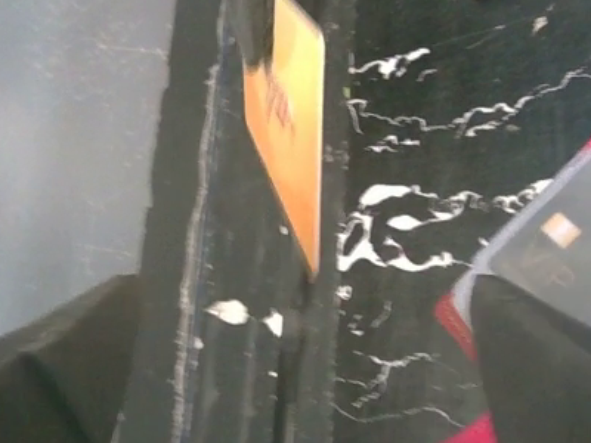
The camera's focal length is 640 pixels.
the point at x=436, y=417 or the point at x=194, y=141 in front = The point at x=436, y=417.
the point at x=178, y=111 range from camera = 411 millimetres.
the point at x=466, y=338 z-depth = 242 millimetres.
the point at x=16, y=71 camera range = 608 millimetres.
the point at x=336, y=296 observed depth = 298 millimetres.
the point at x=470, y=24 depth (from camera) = 279 millimetres.
